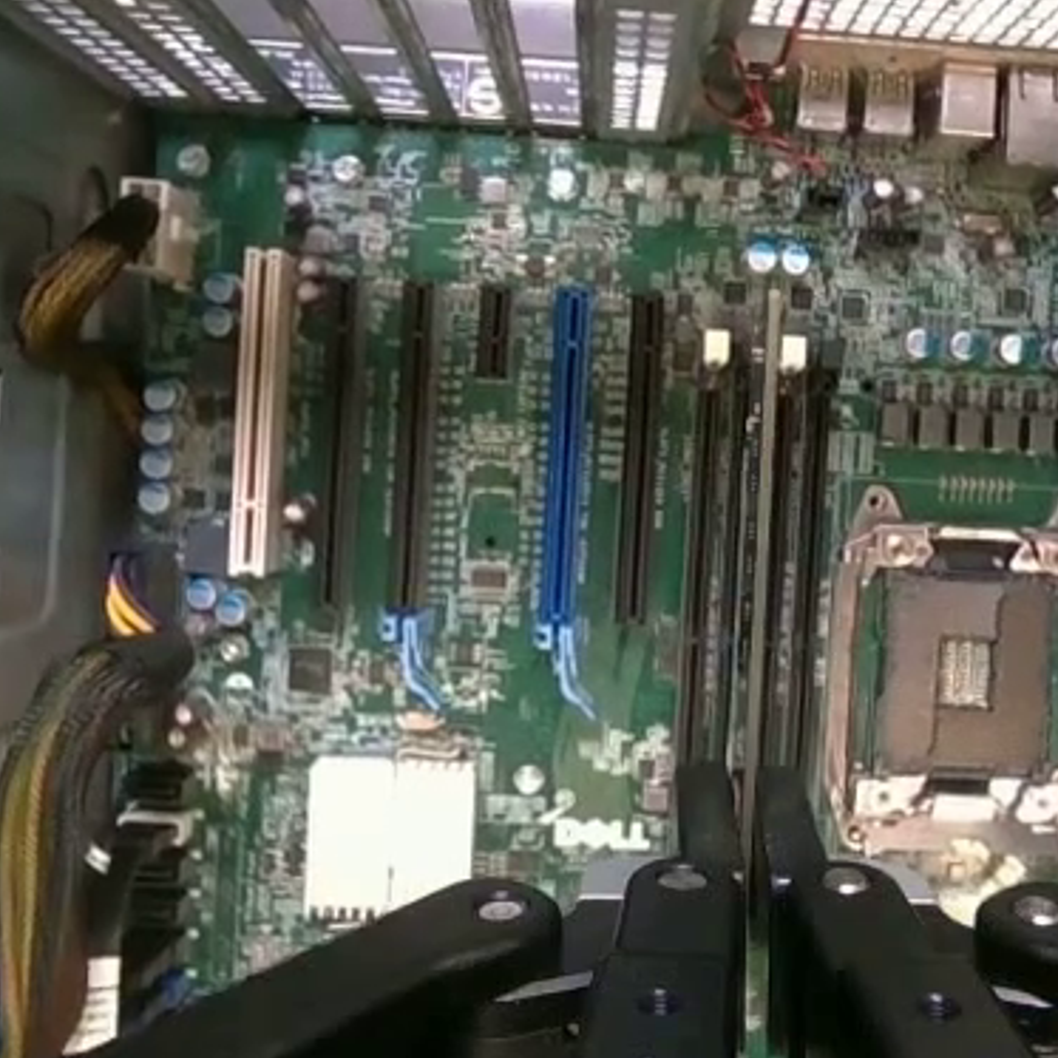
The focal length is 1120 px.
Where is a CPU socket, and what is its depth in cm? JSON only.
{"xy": [968, 676], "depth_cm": 31.4}
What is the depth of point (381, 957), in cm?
9.1
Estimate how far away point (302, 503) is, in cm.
29.9
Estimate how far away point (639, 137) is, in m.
0.304
